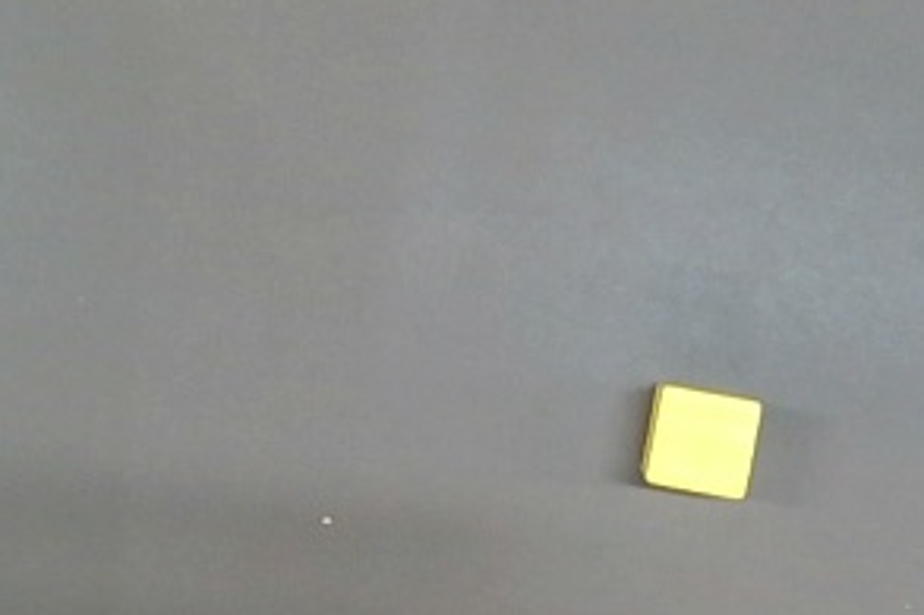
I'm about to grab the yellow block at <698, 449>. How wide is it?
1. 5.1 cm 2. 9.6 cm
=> 1. 5.1 cm
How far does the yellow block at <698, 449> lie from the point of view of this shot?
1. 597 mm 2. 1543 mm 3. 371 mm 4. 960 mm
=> 1. 597 mm
